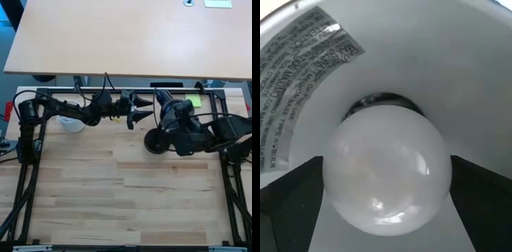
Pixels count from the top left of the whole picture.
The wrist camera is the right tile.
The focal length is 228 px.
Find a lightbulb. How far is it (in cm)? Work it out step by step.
Position in the image: (386, 171)
Edges: (387, 104), (387, 235)
Span in the image = 235 - 104 = 131 px
Real span ≈ 5.4 cm
Distance = focal length · real span / span in the image = 228 · 5.4 / 131 = 9.4 cm
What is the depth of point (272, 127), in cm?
10.1
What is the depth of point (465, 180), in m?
0.09
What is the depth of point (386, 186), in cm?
8.9
